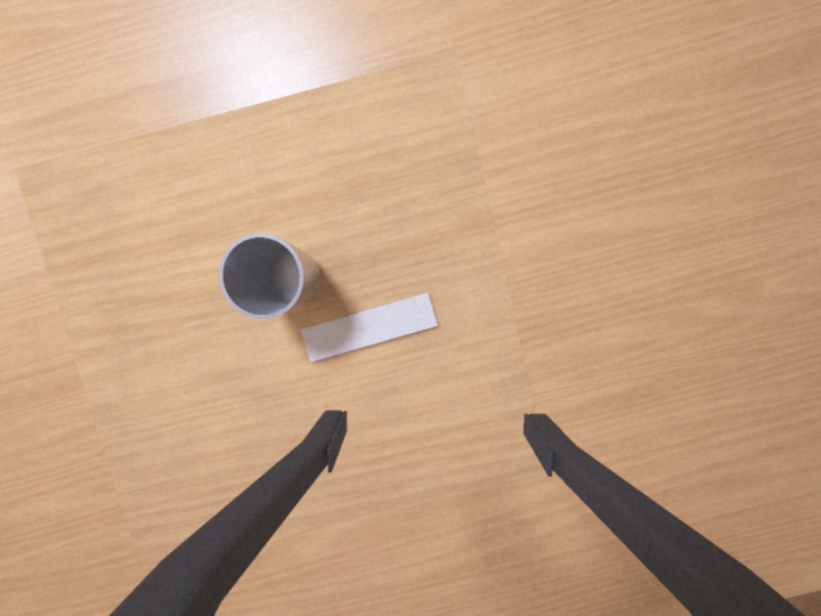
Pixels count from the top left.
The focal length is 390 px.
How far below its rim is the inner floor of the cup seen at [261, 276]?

~6 centimeters

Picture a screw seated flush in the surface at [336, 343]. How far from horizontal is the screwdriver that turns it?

~90°

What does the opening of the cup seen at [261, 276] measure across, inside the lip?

~6 centimeters

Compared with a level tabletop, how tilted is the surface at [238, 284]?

~85°

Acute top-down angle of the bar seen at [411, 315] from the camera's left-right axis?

~16°

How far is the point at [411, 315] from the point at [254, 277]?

~14 centimeters

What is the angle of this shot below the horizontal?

~85°

